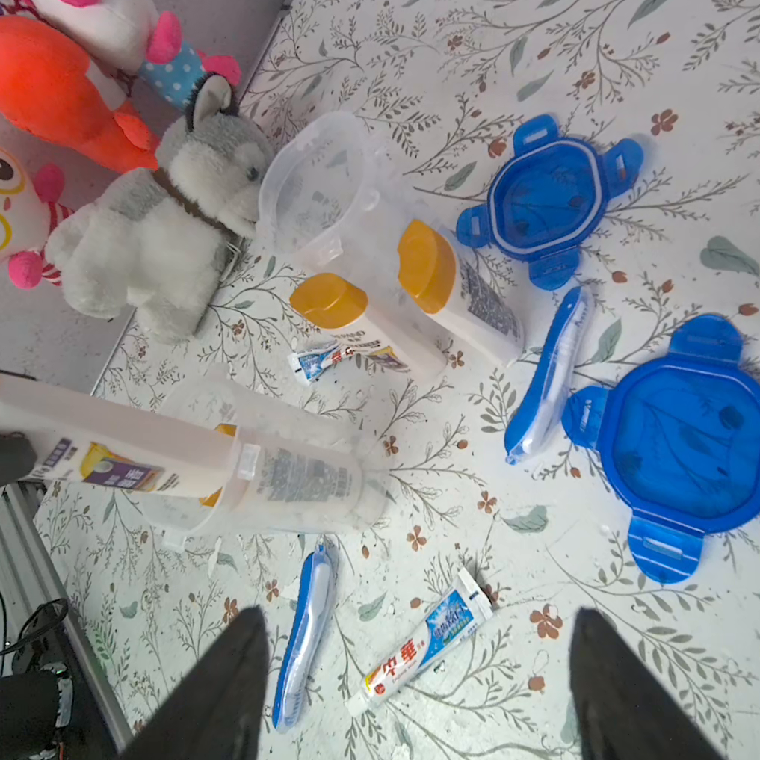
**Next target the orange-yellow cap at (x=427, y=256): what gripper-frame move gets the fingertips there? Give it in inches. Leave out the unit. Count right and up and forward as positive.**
0.1, 0.8, 6.7

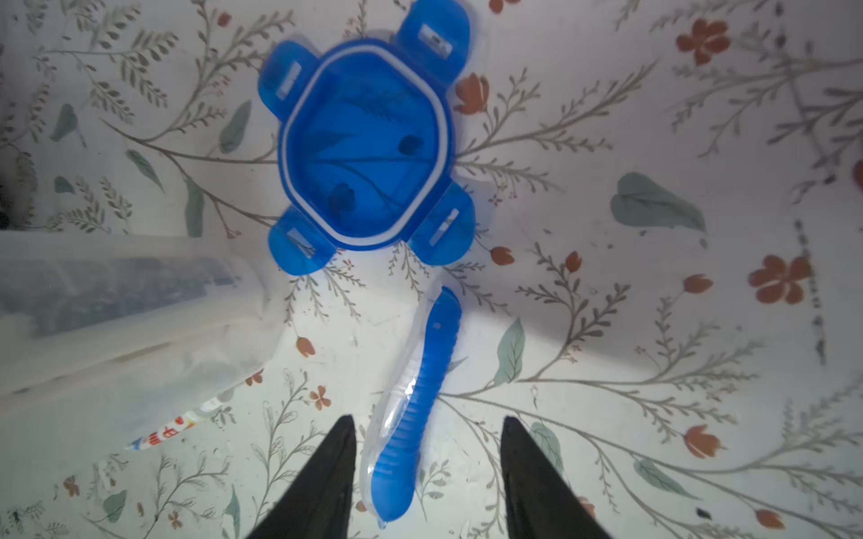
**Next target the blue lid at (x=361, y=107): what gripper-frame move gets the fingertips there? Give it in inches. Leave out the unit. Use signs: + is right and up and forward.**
-1.3, 3.4, 3.7

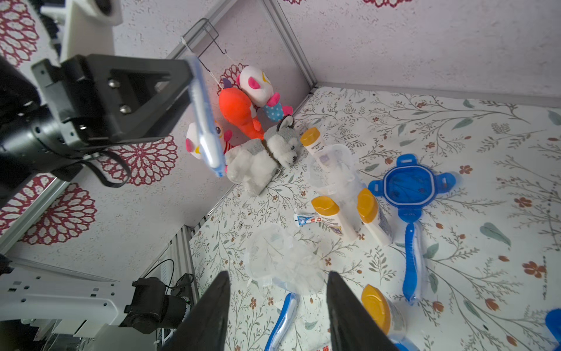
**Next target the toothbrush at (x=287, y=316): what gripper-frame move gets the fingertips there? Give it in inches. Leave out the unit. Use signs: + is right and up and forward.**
0.6, -11.2, 5.7

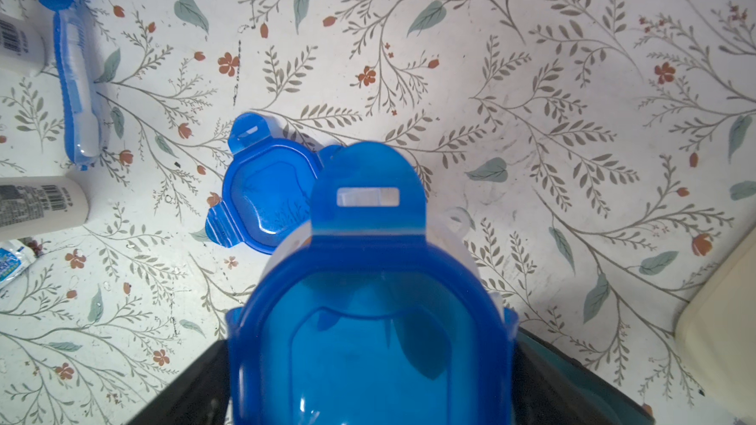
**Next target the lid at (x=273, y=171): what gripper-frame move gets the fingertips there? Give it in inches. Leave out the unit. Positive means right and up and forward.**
-3.1, 0.2, 5.7

